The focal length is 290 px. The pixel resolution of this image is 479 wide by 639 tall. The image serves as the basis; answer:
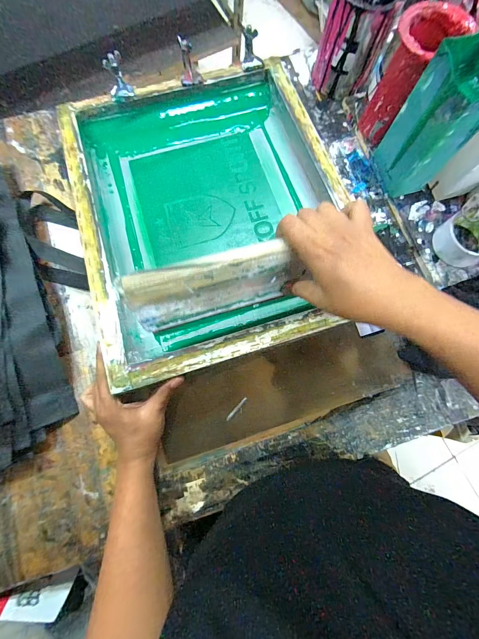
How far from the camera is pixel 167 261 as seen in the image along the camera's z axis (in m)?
0.450

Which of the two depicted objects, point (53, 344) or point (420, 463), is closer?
point (53, 344)

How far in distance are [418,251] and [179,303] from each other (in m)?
0.419

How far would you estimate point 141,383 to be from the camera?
1.159ft

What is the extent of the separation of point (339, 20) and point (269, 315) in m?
0.479

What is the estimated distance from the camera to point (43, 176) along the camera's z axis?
0.515m

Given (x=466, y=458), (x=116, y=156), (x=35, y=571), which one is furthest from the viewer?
(x=466, y=458)

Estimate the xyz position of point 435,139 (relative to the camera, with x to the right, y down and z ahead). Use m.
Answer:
(0.261, -0.240, 0.381)

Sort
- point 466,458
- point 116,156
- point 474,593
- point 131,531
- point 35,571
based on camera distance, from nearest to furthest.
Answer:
point 474,593 → point 131,531 → point 35,571 → point 116,156 → point 466,458

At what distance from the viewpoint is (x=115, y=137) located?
1.623 ft

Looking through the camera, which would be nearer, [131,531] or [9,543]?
[131,531]

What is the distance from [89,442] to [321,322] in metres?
0.378

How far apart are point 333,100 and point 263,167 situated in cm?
22.5

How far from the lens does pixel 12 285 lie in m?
0.439

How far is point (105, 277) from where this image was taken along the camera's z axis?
15.50 inches

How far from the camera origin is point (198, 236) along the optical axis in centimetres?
46.2

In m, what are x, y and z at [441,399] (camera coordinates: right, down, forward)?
(0.319, 0.127, 0.451)

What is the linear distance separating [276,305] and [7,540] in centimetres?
49.7

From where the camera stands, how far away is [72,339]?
0.451m

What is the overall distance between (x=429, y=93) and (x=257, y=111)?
0.937 feet

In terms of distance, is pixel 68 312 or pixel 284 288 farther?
pixel 68 312

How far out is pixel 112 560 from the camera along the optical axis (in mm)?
329

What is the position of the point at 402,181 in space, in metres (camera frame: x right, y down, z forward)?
(0.263, -0.223, 0.462)
